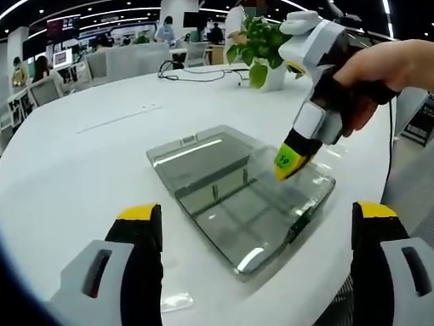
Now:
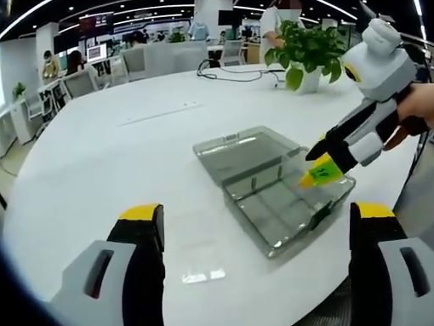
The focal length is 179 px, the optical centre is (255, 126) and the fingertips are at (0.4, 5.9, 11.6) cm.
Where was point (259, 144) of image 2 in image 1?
[223, 145]
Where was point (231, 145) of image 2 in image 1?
[189, 148]
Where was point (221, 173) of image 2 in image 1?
[177, 181]
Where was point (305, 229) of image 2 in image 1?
[284, 242]
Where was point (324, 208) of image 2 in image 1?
[303, 215]
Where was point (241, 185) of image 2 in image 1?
[200, 195]
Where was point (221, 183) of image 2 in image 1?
[175, 194]
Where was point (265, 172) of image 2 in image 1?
[228, 177]
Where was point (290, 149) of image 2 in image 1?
[255, 148]
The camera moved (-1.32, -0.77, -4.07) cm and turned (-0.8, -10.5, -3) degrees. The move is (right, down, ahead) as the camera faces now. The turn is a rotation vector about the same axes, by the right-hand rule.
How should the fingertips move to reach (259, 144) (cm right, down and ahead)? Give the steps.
Match in image 1: (223, 145)
Lens distortion: small
Corrected for the turn = (223, 145) rotated by (0.8, 10.5, 3) degrees = (255, 141)
Parallax in x = 255 − 259 = -4 px, too small to triangulate
Estimated depth ≈ 34.3 cm
Right of the camera = (x − centre x) × depth ÷ focal length = (259 − 255) × 34.3 ÷ 179 = 0.8 cm
Down from the camera = (y − centre y) × depth ÷ focal length = (144 − 126) × 34.3 ÷ 179 = 3.4 cm
From the fingertips = (right, down, depth) − fingertips = (0.8, 3.4, 34.3) − (0.4, 5.9, 11.6) = (0.4, -2.5, 22.7) cm
Between the fingers? no
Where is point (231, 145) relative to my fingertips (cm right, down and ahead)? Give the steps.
Match in image 1: (189, 148)
Lens distortion: small
Corrected for the turn = (189, 148) rotated by (0.8, 10.5, 3) degrees = (223, 142)
Parallax in x = 223 − 231 = -8 px, too small to triangulate
Estimated depth ≈ 33.8 cm
Right of the camera ≈ -4.4 cm
Down from the camera ≈ 3.5 cm
From the fingertips = (right, down, depth) − fingertips = (-4.4, 3.5, 33.8) − (0.4, 5.9, 11.6) = (-4.8, -2.4, 22.2) cm
Between the fingers? no
